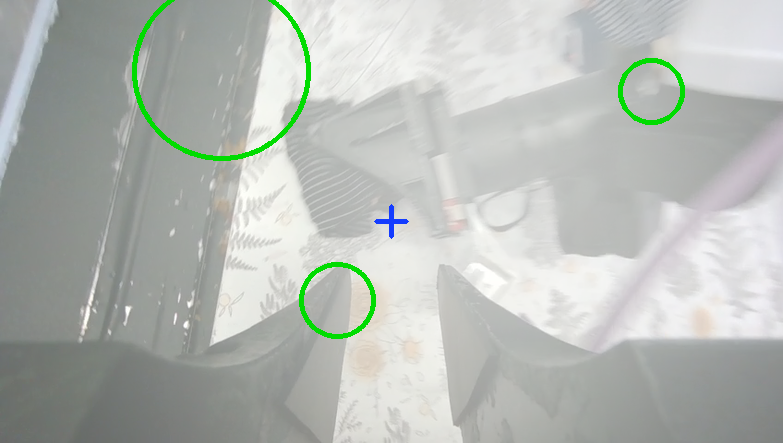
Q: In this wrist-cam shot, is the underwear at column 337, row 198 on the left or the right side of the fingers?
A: left
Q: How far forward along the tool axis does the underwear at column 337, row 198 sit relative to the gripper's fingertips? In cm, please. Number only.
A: 11.9
